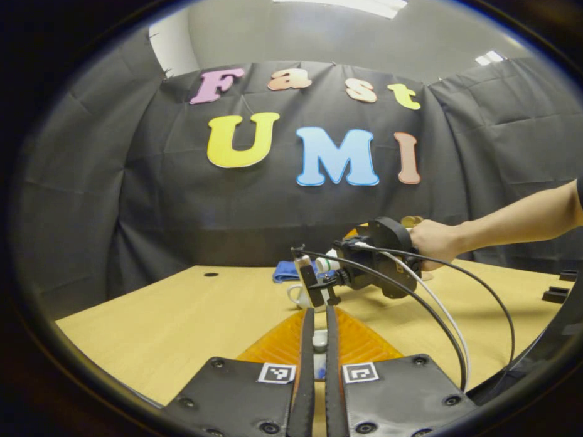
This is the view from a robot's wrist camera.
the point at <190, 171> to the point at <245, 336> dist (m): 0.84
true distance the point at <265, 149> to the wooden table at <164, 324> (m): 0.84
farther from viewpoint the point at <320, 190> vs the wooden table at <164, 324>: point at <320, 190>
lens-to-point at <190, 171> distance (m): 0.85
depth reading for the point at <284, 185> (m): 0.86
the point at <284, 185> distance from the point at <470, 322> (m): 0.83
